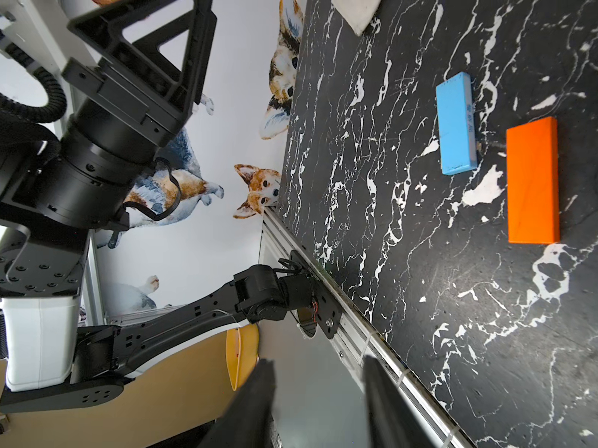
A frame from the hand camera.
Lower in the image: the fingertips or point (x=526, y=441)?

point (x=526, y=441)

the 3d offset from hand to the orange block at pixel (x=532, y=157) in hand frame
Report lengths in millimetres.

right: 165 mm / up: 46 mm / forward: 136 mm

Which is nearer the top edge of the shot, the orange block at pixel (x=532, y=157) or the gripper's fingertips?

the orange block at pixel (x=532, y=157)

